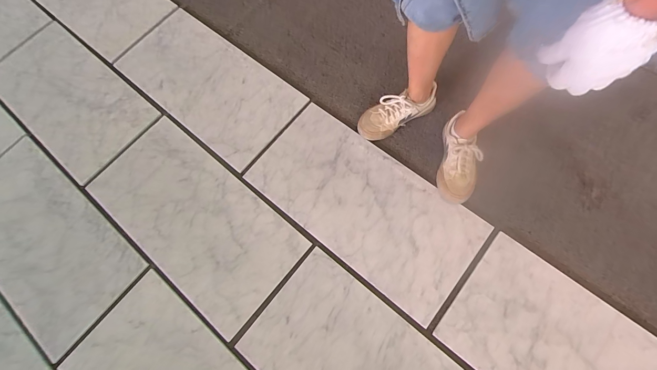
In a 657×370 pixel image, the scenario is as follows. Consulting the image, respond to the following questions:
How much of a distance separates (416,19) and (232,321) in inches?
30.24

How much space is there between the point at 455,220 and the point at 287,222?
43.9 centimetres

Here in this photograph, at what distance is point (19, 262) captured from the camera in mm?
876

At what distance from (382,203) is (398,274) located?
18.4 cm

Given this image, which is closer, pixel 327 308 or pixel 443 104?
pixel 327 308

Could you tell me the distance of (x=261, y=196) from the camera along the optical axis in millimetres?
840

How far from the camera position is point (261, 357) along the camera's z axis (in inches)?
28.48

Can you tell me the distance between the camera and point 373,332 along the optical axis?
72.0 cm

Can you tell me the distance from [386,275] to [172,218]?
0.60m

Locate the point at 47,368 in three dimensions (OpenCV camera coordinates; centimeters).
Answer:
(-68.8, 44.9, 74.5)

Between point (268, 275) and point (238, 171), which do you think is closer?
point (268, 275)

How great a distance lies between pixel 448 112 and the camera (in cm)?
86.8

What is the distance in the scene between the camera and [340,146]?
34.25 inches

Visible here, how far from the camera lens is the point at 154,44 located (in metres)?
1.02

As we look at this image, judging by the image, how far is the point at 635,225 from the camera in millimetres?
766

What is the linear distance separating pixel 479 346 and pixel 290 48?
0.98 m

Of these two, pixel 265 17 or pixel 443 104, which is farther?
pixel 265 17

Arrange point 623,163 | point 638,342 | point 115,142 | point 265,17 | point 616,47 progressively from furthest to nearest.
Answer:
point 265,17 > point 115,142 > point 623,163 > point 638,342 > point 616,47

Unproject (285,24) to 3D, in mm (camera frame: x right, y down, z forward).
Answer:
(-144, -538, 1020)

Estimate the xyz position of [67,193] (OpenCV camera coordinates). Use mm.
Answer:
(-784, 24, 913)

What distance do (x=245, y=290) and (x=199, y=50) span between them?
775 millimetres

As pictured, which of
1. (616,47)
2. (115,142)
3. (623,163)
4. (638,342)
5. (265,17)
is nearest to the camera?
(616,47)

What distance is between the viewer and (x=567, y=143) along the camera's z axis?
2.770 ft
